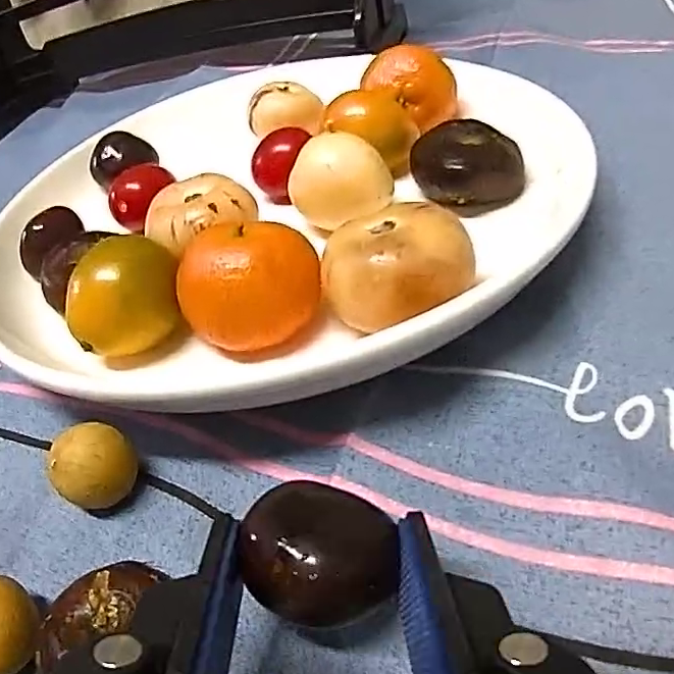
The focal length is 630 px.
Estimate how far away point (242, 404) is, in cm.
16.1
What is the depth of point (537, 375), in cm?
17.3
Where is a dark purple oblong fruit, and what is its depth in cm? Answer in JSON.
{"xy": [56, 224], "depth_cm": 23.9}
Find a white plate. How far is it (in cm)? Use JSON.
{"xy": [198, 128], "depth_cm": 31.9}
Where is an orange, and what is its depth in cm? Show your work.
Position in the image: (249, 279)
Endpoints: (176, 287), (319, 287)
Span in pixels = 319 - 176 = 143 px
Actual span ≈ 4.3 cm
Depth = focal length * actual span / span in pixels = 630 * 4.3 / 143 = 18.9 cm
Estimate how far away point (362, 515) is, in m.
0.117
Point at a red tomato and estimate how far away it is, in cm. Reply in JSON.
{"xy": [277, 151], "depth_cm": 24.8}
